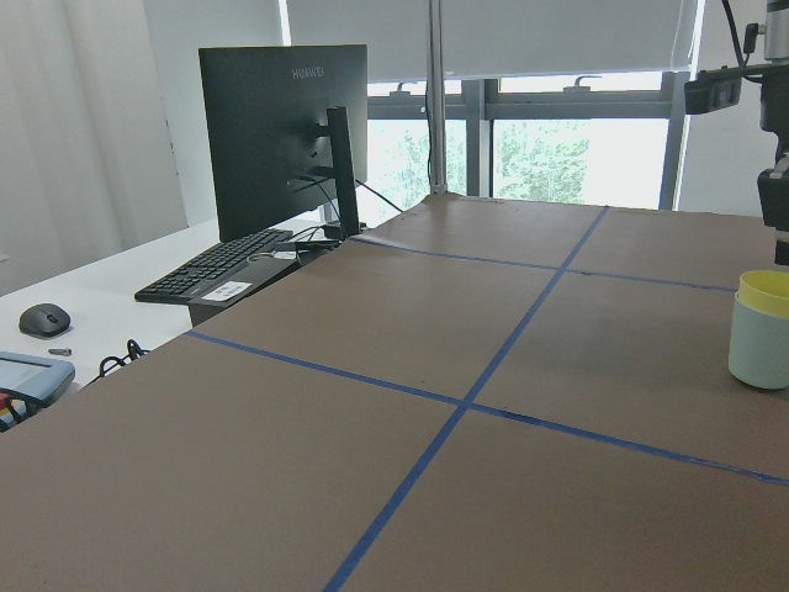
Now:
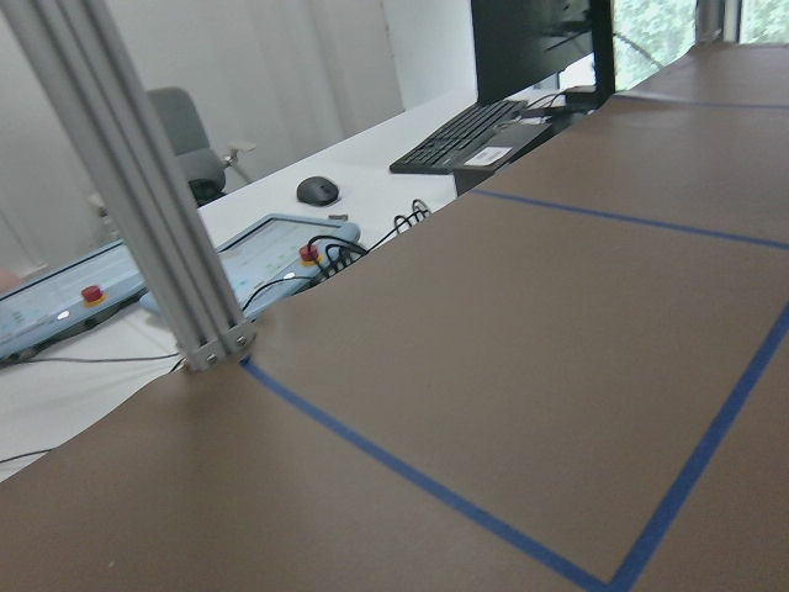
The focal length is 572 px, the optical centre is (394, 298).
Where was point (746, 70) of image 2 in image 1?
[461, 223]
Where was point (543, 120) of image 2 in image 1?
[295, 254]
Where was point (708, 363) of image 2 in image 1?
[345, 530]
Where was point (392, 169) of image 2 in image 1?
[137, 297]
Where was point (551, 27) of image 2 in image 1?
[299, 171]
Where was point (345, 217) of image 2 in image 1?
[68, 352]
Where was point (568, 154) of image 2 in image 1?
[293, 296]
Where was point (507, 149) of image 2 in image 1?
[247, 285]
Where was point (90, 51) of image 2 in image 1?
out of view
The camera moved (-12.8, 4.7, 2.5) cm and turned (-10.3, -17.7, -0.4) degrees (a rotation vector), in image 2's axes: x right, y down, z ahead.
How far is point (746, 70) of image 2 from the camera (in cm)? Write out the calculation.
Same point in image 1: (461, 223)
Lens distortion: small
Without the rotation = (461, 223) rotated by (10.3, 17.7, 0.4) degrees = (662, 103)
Disparity in x = 662 - 746 = -84 px
Pixels from centre = 662 - 394 = 268 px
Depth = (focal length * move right - pixels from centre * move ahead) / disparity = (572 * (-12.8) - 268 * 2.5) / (-84) = (-7321.6 - 670) / (-84) = -7991.6 / (-84) = 95.1 cm
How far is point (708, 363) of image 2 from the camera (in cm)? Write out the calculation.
Same point in image 1: (345, 530)
Lens distortion: small
Without the rotation = (345, 530) rotated by (10.3, 17.7, 0.4) degrees = (521, 420)
Disparity in x = 521 - 708 = -187 px
Pixels from centre = 521 - 394 = 127 px
Depth = (focal length * move right - pixels from centre * move ahead) / disparity = (572 * (-12.8) - 127 * 2.5) / (-187) = (-7321.6 - 317.5) / (-187) = -7639.1 / (-187) = 40.9 cm
